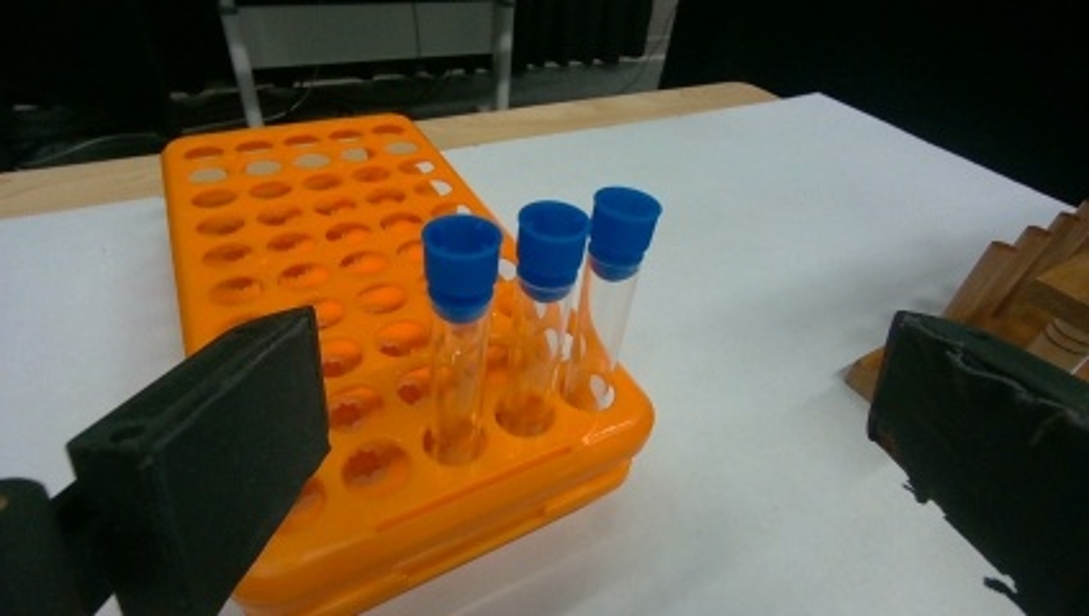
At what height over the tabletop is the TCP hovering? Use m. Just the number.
0.10
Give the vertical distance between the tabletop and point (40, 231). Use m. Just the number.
0.00
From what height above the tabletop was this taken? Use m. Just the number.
0.18
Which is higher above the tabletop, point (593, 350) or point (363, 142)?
point (593, 350)
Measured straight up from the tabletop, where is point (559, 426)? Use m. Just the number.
0.05
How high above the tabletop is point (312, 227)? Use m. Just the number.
0.05
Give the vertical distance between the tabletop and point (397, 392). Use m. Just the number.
0.05
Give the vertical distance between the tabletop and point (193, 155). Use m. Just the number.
0.05
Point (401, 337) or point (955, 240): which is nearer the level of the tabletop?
point (955, 240)
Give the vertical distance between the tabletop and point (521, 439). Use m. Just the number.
0.05
